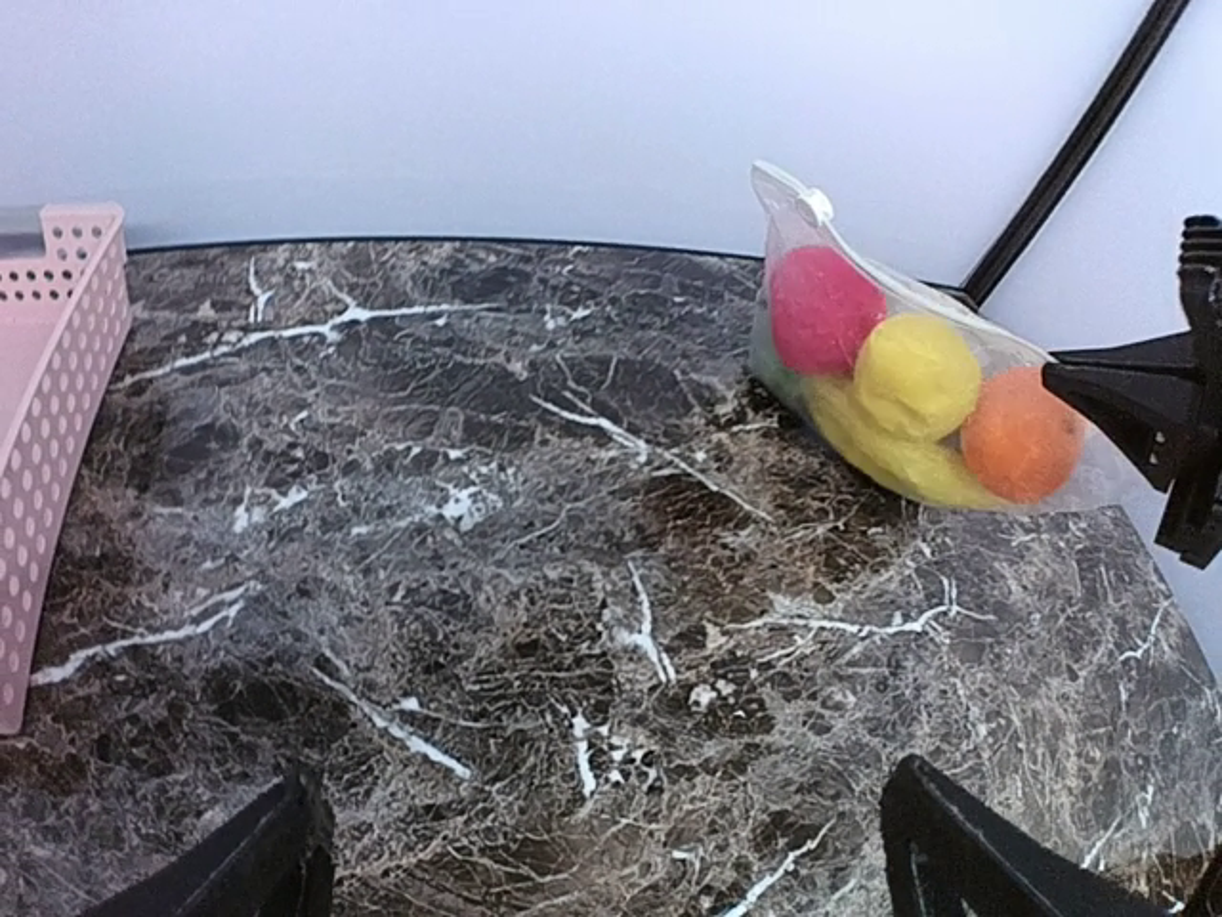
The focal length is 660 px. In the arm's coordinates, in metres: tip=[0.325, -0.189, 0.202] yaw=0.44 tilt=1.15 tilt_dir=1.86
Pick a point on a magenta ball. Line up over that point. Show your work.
Magenta ball: at (825, 306)
Where the gripper would land: (469, 877)
Gap right in the image ≈ 0.151 m
Gap up in the image ≈ 0.268 m
Image right, in the arm's axes = (cos(yaw), sin(yaw)) = (cos(0.44), sin(0.44)) = (0.905, 0.426)
Image up, in the arm's axes = (-sin(yaw), cos(yaw)) = (-0.426, 0.905)
Move = gap right × image right + gap up × image up = 0.151 × (0.905, 0.426) + 0.268 × (-0.426, 0.905) = (0.022, 0.307) m
Target = tip + move = (0.325, -0.189) + (0.022, 0.307) = (0.347, 0.118) m
Length of the move = √(0.022² + 0.307²) = 0.308 m
Lined up before the move (within 0.02 m)? 0.308 ≥ 0.02, so no
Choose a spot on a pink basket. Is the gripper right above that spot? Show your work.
Pink basket: at (65, 314)
Where the gripper would land: (469, 877)
Gap right in the image ≈ -0.239 m
Gap up in the image ≈ 0.193 m
Image right, in the arm's axes = (cos(yaw), sin(yaw)) = (cos(0.44), sin(0.44)) = (0.905, 0.426)
Image up, in the arm's axes = (-sin(yaw), cos(yaw)) = (-0.426, 0.905)
Move = gap right × image right + gap up × image up = -0.239 × (0.905, 0.426) + 0.193 × (-0.426, 0.905) = (-0.299, 0.073) m
Target = tip + move = (0.325, -0.189) + (-0.299, 0.073) = (0.026, -0.116) m
Length of the move = √((-0.299)² + 0.073²) = 0.308 m
Lined up (within 0.02 m)? 0.308 ≥ 0.02, so no
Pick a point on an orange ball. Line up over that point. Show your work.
Orange ball: at (1024, 438)
Where the gripper would land: (469, 877)
Gap right in the image ≈ 0.231 m
Gap up in the image ≈ 0.170 m
Image right, in the arm's axes = (cos(yaw), sin(yaw)) = (cos(0.44), sin(0.44)) = (0.905, 0.426)
Image up, in the arm's axes = (-sin(yaw), cos(yaw)) = (-0.426, 0.905)
Move = gap right × image right + gap up × image up = 0.231 × (0.905, 0.426) + 0.170 × (-0.426, 0.905) = (0.137, 0.252) m
Target = tip + move = (0.325, -0.189) + (0.137, 0.252) = (0.462, 0.063) m
Length of the move = √(0.137² + 0.252²) = 0.287 m
Lined up before the move (within 0.02 m)? 0.287 ≥ 0.02, so no
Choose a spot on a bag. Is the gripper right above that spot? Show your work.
Bag: at (927, 396)
Where the gripper would land: (469, 877)
Gap right in the image ≈ 0.196 m
Gap up in the image ≈ 0.208 m
Image right, in the arm's axes = (cos(yaw), sin(yaw)) = (cos(0.44), sin(0.44)) = (0.905, 0.426)
Image up, in the arm's axes = (-sin(yaw), cos(yaw)) = (-0.426, 0.905)
Move = gap right × image right + gap up × image up = 0.196 × (0.905, 0.426) + 0.208 × (-0.426, 0.905) = (0.089, 0.272) m
Target = tip + move = (0.325, -0.189) + (0.089, 0.272) = (0.414, 0.083) m
Length of the move = √(0.089² + 0.272²) = 0.286 m
Lined up (within 0.02 m)? 0.286 ≥ 0.02, so no
